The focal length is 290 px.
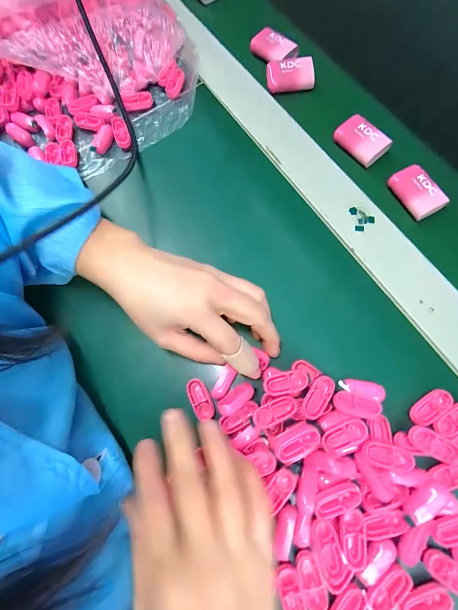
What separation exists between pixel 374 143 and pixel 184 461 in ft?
1.091

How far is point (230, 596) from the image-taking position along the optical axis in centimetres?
14.5

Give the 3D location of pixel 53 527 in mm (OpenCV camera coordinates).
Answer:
(-104, 132, 171)

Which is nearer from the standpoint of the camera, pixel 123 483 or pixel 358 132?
pixel 123 483

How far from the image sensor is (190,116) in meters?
0.310

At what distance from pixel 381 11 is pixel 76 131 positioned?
639 mm

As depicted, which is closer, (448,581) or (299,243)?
(448,581)

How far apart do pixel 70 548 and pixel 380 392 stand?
23.3 cm

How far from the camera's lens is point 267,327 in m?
0.221

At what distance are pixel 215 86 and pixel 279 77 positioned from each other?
72 mm

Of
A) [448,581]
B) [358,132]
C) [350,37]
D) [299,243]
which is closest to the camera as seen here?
[448,581]

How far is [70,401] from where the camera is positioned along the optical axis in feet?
0.712

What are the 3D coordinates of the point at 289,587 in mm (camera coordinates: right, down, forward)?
(42, 195, 198)

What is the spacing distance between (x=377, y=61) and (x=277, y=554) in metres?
0.900

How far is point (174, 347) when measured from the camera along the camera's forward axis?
0.227 m

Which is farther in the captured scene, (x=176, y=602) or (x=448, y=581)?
(x=448, y=581)

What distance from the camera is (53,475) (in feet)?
0.523

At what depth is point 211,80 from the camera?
32.0cm

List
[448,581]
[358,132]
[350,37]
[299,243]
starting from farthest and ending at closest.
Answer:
[350,37] > [299,243] > [358,132] > [448,581]

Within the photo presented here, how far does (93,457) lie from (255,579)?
0.127 metres

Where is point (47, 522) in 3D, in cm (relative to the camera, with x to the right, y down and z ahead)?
(-10.7, 12.9, 17.0)

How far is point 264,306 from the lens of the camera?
0.225 m

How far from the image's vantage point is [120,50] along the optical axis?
1.016 feet
